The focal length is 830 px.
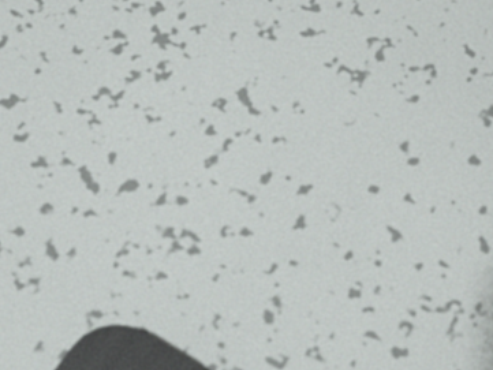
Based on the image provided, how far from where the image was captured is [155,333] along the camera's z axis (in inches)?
5.26

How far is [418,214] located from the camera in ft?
0.48

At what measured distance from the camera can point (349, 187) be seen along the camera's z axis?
0.15 meters

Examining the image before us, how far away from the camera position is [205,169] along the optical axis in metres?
0.15

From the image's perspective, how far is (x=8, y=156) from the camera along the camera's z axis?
15.0 centimetres

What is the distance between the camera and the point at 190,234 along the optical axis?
0.14m

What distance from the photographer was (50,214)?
0.14m

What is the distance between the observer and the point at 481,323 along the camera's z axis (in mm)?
136

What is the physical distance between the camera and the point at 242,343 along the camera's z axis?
0.13m
